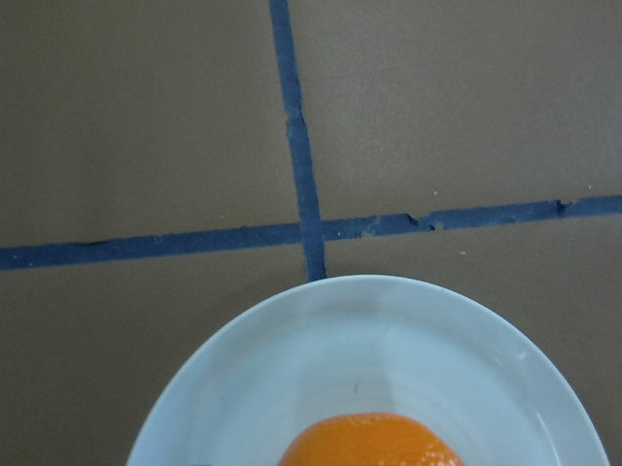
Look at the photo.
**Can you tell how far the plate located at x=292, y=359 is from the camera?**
That's 18.6 centimeters.

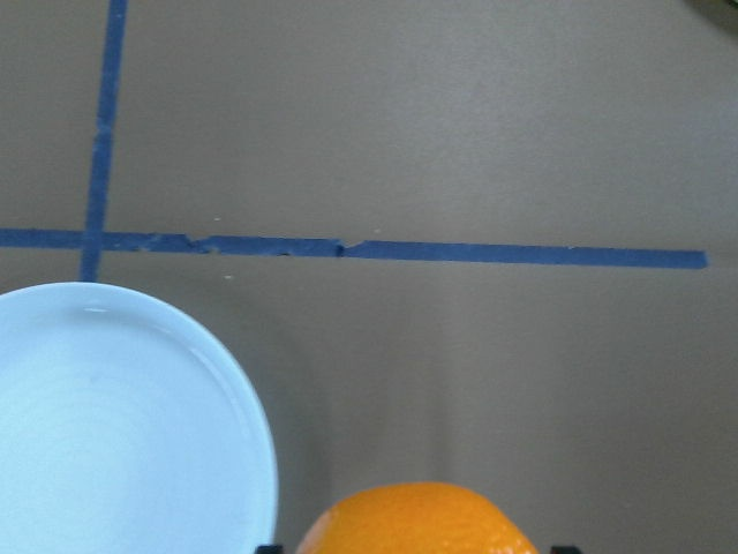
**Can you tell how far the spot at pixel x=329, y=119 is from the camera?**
That's 29.3 centimeters.

